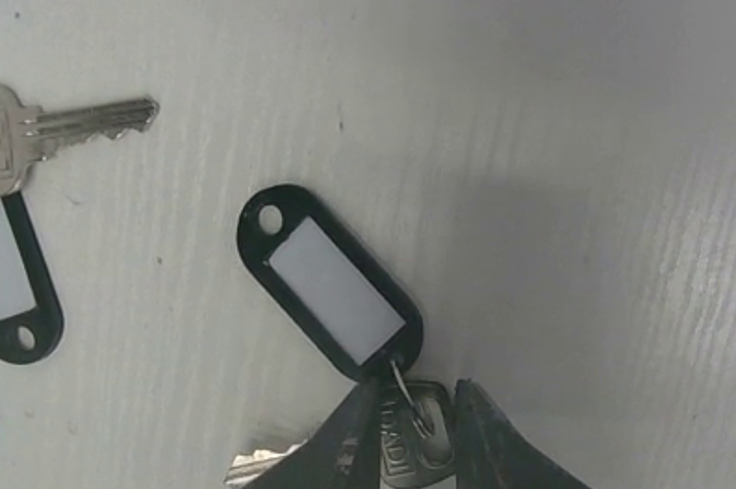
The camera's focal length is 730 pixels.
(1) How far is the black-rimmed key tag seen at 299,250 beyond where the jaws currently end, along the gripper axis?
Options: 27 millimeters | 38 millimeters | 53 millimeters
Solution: 27 millimeters
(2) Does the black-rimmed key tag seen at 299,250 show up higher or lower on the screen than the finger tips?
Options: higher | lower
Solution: higher
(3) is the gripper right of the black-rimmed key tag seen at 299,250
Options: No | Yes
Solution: Yes
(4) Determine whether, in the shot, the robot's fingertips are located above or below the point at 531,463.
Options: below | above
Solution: above
